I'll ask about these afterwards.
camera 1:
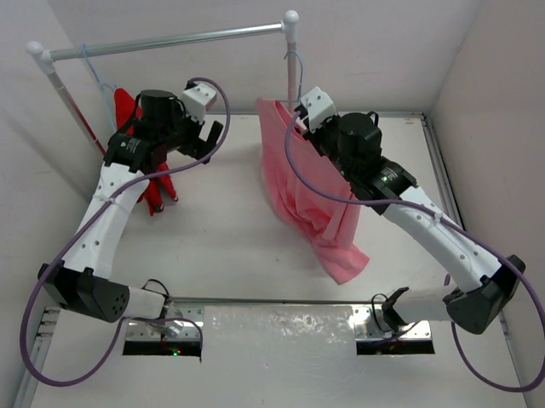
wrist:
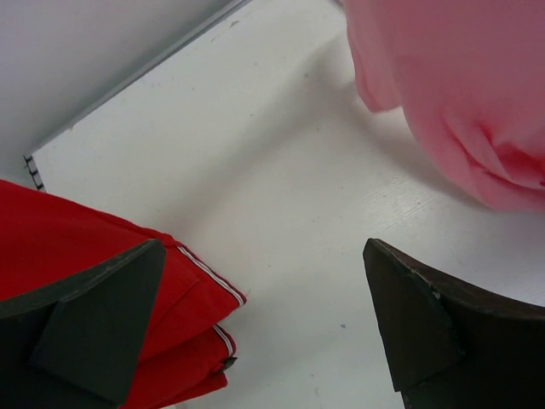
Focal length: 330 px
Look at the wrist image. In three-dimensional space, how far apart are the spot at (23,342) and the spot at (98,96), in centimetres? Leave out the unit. 62.7
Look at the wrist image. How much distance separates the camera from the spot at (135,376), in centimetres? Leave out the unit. 25.1
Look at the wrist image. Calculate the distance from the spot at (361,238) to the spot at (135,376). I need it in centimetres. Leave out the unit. 30.4
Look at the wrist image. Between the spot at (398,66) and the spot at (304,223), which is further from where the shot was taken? spot at (304,223)
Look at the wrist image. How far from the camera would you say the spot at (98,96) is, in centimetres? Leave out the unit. 58.8
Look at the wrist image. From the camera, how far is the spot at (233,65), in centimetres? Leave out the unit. 51.0
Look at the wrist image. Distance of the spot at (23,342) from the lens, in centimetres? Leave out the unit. 6.7
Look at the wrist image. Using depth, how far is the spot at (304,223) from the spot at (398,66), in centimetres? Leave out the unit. 23.1
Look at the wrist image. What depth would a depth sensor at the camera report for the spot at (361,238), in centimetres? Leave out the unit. 44.0
